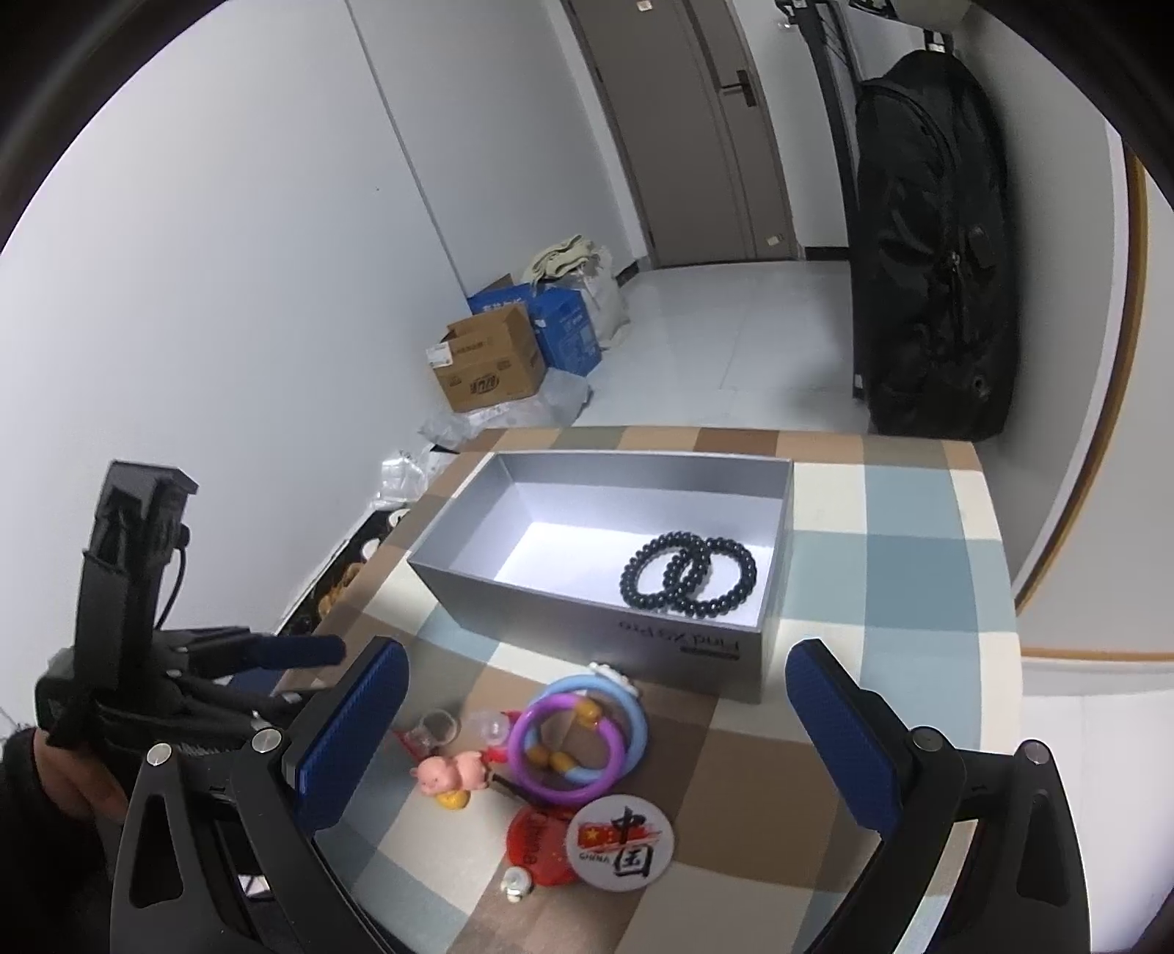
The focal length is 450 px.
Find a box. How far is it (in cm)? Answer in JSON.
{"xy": [527, 551], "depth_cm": 30.2}
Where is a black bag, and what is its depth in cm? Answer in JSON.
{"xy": [935, 296], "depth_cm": 29.3}
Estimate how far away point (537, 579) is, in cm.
28.0
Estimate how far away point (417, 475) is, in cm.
109.6
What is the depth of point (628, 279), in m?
2.306
